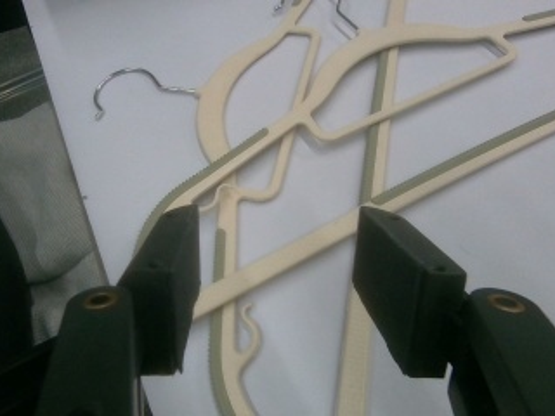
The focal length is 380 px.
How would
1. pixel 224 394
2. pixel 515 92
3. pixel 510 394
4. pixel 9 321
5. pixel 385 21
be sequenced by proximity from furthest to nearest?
pixel 385 21, pixel 515 92, pixel 9 321, pixel 224 394, pixel 510 394

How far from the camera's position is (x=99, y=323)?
60mm

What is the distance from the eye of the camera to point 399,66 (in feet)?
0.89

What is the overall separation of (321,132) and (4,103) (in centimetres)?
134.5

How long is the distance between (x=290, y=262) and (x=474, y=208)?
10.6 cm

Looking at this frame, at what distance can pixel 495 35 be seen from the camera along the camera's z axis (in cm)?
27.9

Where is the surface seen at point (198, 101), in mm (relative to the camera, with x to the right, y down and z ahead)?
(-56, -75, 261)

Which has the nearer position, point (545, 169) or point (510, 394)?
point (510, 394)

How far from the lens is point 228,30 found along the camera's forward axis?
29.8 centimetres

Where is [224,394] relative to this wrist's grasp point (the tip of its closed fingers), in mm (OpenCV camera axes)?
(-23, 78, 56)

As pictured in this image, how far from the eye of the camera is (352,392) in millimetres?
172

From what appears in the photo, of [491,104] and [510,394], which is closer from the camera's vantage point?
[510,394]

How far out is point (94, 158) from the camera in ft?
0.79

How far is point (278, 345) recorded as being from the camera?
0.600 feet

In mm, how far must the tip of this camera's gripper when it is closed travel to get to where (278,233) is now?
100

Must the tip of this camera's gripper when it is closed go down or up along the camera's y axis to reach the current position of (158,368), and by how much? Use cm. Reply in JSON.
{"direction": "down", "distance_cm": 2.5}

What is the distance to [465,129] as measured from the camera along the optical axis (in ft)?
0.80

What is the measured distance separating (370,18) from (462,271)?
27.8cm

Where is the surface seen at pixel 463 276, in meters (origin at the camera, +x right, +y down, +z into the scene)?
(0.034, 0.013, 0.072)

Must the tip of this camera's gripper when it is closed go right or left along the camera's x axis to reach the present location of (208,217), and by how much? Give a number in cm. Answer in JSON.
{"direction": "left", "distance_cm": 3.9}

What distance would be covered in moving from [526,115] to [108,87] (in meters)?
0.28

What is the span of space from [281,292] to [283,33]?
0.20 metres

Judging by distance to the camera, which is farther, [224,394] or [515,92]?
[515,92]

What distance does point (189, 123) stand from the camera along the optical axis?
0.828 ft

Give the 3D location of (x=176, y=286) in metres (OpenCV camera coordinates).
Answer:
(-0.020, 0.016, 0.074)

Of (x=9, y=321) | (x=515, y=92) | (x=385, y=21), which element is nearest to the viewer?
(x=9, y=321)

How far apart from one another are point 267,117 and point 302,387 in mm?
165
